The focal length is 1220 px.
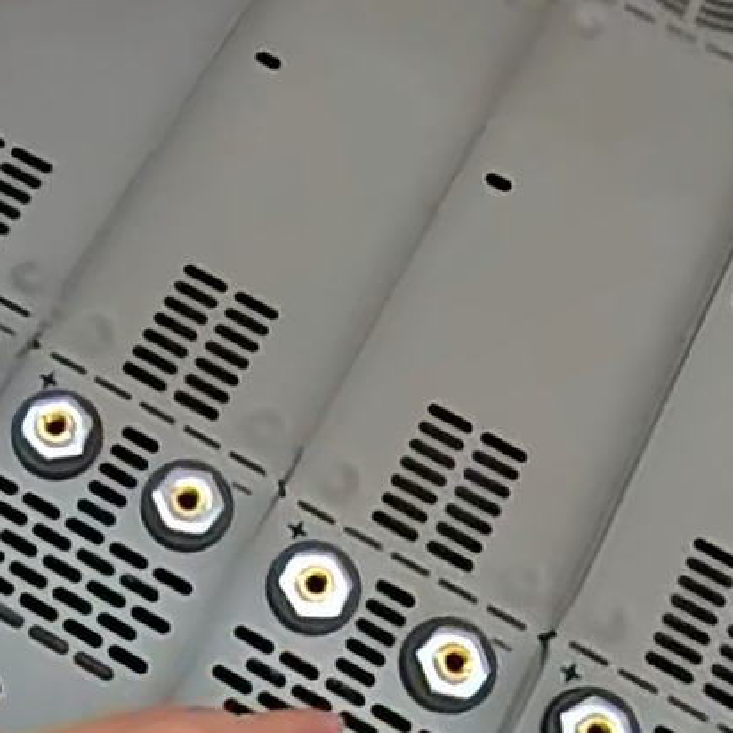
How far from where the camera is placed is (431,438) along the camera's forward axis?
438 millimetres

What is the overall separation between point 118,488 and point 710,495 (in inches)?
8.14

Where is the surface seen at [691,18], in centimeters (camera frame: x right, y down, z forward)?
(12.6, -13.8, 52.6)

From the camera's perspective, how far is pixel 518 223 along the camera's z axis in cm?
48.0

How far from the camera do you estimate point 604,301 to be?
474mm

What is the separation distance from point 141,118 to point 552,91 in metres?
0.160

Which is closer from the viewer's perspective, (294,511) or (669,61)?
(294,511)

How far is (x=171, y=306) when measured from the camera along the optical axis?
437 mm

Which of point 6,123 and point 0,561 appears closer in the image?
point 0,561

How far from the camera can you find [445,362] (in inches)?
17.74

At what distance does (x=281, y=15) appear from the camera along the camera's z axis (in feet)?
1.610

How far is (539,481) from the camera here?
44.1 centimetres

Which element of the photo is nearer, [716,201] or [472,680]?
[472,680]

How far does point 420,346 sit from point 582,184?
0.095 m

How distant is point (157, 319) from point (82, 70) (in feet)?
0.352

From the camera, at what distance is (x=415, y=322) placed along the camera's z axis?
0.454 meters

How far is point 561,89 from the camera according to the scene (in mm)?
501

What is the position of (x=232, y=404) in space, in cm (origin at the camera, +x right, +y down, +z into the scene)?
(-4.8, 1.4, 42.9)

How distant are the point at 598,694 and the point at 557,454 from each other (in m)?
0.084

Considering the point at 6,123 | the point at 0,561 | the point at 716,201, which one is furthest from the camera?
the point at 716,201

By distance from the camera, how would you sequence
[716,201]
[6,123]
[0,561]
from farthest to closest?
[716,201], [6,123], [0,561]

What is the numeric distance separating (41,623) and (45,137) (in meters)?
0.182

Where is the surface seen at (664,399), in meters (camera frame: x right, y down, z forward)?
(0.104, 0.012, 0.460)
